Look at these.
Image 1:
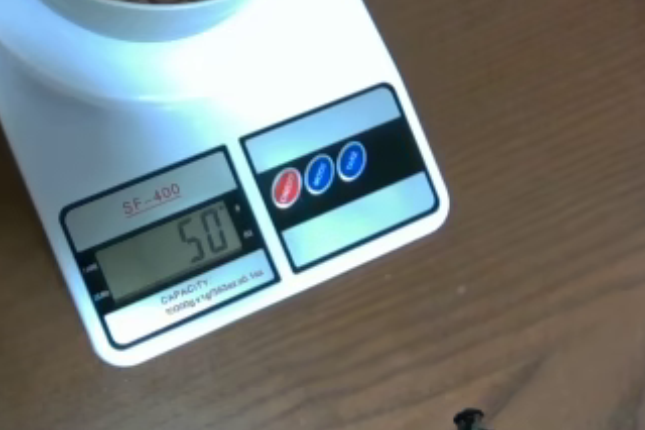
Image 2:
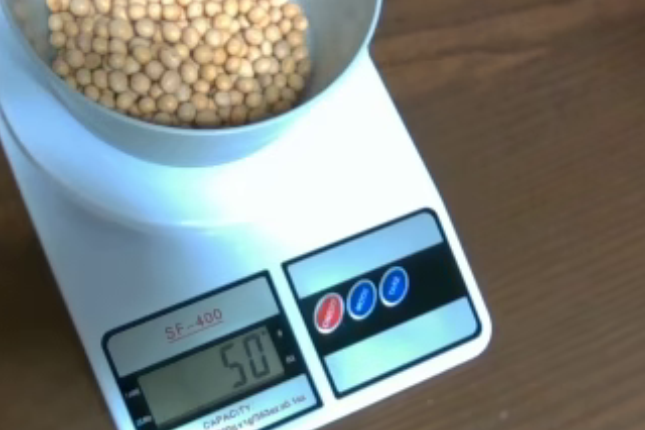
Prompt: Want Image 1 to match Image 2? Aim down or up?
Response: Up

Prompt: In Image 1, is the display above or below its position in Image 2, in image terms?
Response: Above

